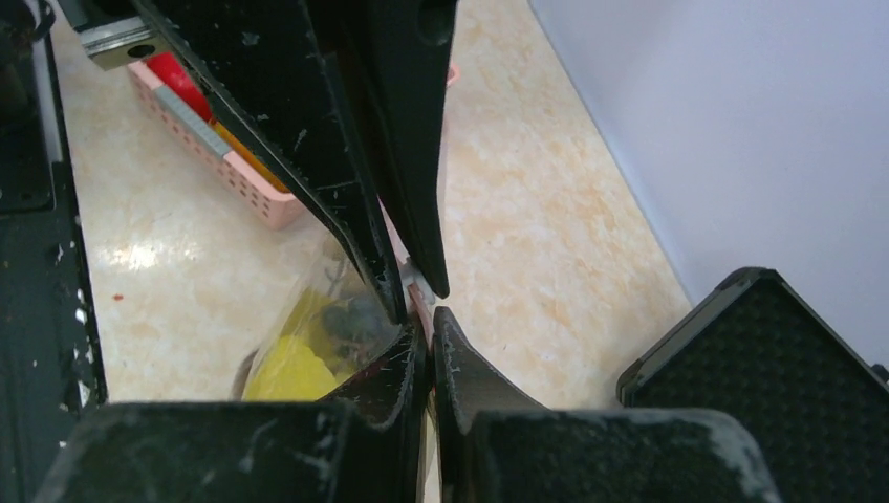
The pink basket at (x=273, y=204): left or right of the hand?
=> left
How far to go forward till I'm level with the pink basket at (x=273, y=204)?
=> 0.213 m
